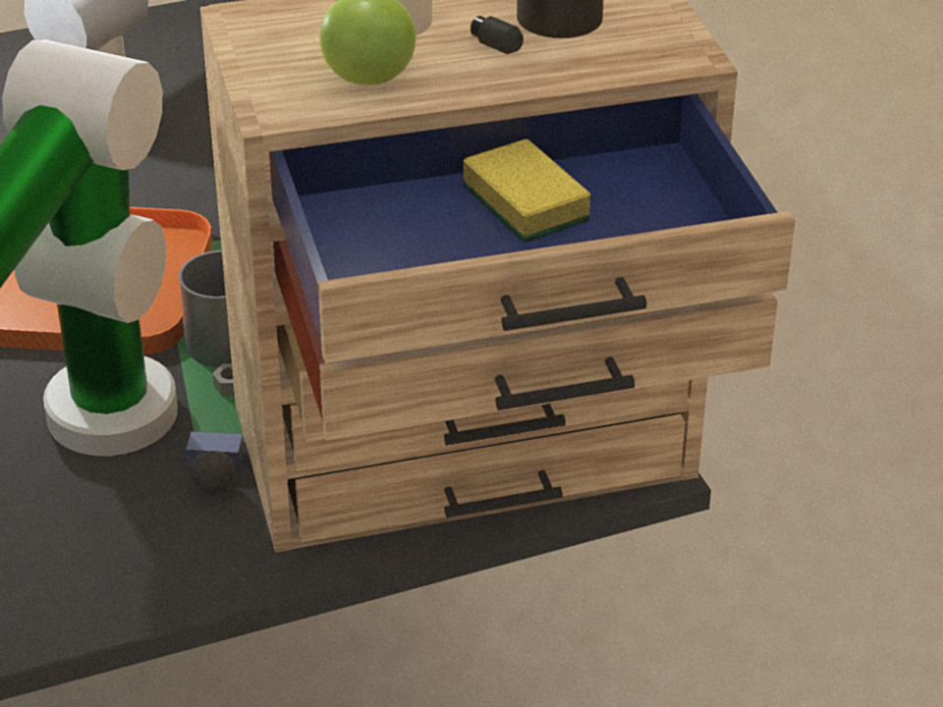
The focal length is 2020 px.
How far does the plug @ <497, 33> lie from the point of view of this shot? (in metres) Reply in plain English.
The camera is 1.71 metres from the plug @ <497, 33>.
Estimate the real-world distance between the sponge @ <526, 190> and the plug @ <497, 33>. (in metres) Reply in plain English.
About 0.15 metres apart.
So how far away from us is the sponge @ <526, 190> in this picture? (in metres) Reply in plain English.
It's about 1.66 metres away.
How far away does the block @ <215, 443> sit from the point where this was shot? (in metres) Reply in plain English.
About 1.99 metres from the camera.
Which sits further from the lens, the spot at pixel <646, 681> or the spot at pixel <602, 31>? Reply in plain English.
That would be the spot at pixel <646, 681>.
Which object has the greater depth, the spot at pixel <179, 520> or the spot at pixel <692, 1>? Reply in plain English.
The spot at pixel <692, 1>, I'd say.
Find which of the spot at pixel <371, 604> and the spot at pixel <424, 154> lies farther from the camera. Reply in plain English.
the spot at pixel <371, 604>
